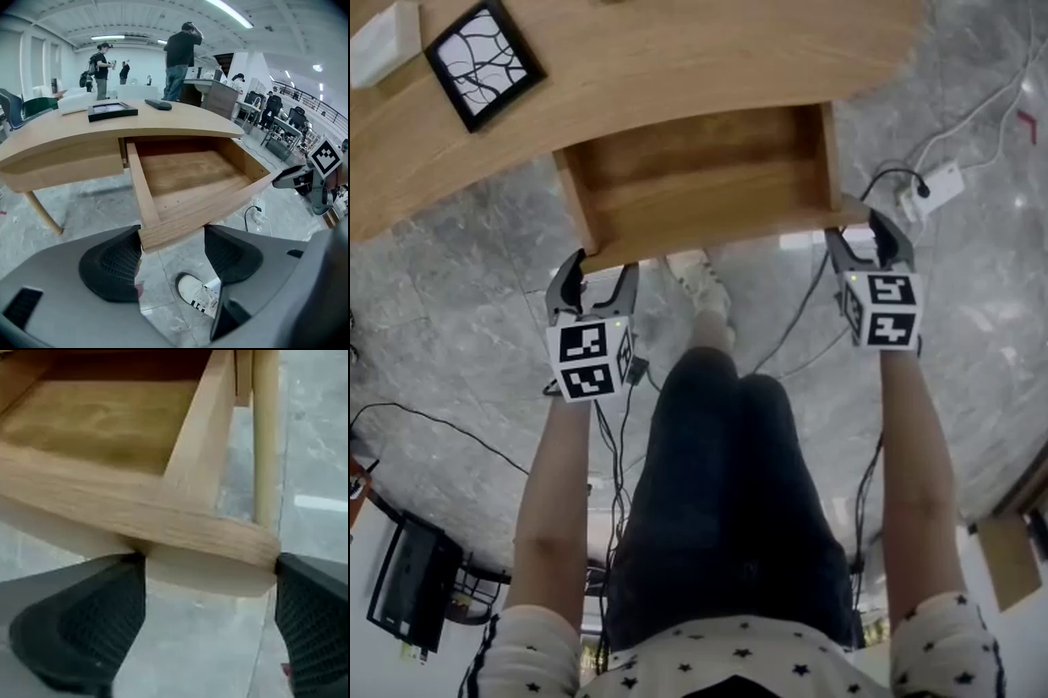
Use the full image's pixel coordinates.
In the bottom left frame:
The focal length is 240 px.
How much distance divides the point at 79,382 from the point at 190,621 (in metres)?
0.442

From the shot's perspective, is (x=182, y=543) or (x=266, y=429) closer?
(x=182, y=543)

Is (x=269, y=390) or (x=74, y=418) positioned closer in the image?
(x=74, y=418)

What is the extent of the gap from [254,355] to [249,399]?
55mm

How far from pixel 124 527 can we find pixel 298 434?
0.679 m

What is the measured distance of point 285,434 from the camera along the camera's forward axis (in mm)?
607

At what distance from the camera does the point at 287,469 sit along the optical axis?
22.03 inches

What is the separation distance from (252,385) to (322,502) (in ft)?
1.275

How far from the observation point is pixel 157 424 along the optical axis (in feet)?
0.586

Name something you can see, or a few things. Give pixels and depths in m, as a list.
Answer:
- table leg [268, 418]: 0.278 m

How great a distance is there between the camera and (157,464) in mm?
162

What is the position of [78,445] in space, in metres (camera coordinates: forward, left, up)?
(0.188, 0.082, 0.061)

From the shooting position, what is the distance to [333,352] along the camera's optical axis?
0.740 metres

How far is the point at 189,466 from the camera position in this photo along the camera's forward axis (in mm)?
110

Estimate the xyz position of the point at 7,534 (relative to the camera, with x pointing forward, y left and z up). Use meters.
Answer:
(0.649, 0.476, -0.057)

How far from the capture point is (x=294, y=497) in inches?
20.67

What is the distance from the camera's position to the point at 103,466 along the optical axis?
173mm

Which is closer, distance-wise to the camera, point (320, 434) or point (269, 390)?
point (269, 390)
